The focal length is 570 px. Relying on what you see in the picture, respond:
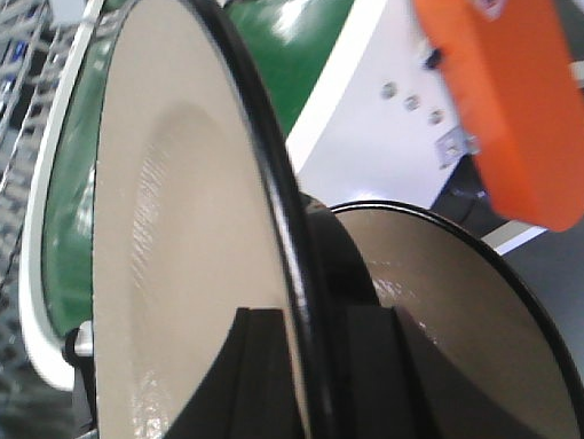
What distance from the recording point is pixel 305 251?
0.104 m

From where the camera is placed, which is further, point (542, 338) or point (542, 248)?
point (542, 248)

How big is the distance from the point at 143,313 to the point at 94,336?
1.96 inches

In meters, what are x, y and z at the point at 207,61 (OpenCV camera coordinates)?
(-0.020, -0.038, 0.137)

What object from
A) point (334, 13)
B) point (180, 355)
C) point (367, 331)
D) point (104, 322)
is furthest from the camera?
point (334, 13)

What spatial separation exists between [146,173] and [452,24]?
1.623ft

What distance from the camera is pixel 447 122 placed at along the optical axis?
28.20 inches

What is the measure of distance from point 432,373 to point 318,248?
1.41 inches

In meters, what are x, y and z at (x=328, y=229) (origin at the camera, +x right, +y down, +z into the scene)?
(0.009, 0.003, 0.143)

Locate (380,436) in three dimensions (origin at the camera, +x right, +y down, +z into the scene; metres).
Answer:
(0.012, 0.030, 0.080)

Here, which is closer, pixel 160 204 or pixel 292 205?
pixel 292 205

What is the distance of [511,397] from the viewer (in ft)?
0.945

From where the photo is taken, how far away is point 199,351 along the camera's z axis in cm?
19.9

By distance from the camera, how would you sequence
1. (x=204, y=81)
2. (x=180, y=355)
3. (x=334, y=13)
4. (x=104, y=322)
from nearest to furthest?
(x=204, y=81) < (x=180, y=355) < (x=104, y=322) < (x=334, y=13)

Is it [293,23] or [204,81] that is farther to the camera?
[293,23]

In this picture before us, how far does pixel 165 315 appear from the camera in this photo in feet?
0.721

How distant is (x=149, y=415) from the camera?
0.745 feet

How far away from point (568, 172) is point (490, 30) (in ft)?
0.811

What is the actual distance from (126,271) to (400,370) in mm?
173

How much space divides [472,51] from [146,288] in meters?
0.511

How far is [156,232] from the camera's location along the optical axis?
22.2 cm

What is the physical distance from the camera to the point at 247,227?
0.516 ft

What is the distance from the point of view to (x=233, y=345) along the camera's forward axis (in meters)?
0.102
